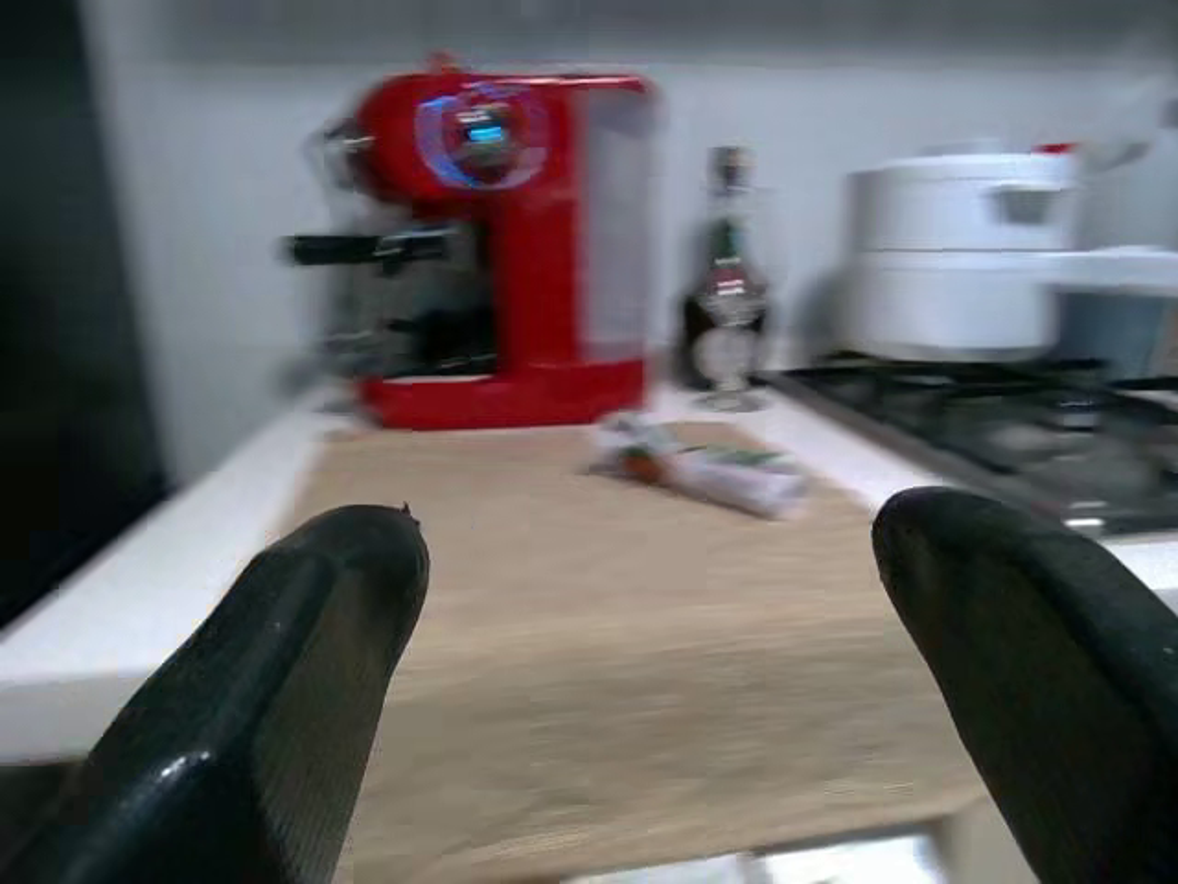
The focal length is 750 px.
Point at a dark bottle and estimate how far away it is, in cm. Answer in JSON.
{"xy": [726, 304], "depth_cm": 63.7}
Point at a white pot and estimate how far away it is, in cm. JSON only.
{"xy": [963, 201], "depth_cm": 57.0}
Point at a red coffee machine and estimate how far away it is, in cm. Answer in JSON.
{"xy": [529, 164], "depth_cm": 52.1}
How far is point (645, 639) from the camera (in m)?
0.277
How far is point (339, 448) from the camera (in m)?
0.516
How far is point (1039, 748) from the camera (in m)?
0.071
